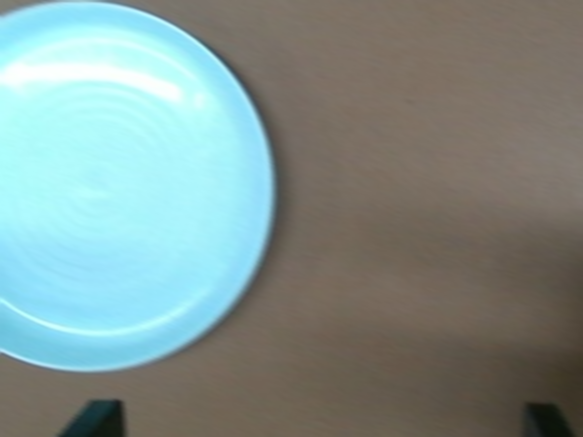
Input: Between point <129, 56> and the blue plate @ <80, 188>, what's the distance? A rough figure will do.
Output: Somewhere around 7 cm.
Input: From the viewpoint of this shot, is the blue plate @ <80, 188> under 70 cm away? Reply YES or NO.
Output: YES
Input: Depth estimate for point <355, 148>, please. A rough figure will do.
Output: Around 36 cm.
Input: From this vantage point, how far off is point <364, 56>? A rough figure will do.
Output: Roughly 36 cm from the viewpoint.
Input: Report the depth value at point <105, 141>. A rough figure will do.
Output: That's 36 cm.
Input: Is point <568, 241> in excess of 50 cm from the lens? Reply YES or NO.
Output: NO
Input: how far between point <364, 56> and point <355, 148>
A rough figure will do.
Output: It comes to 5 cm.
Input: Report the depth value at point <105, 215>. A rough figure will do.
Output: About 36 cm.
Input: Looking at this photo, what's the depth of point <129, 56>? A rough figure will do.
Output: About 35 cm from the camera.
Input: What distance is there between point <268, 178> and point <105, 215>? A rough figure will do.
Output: Straight line: 9 cm.
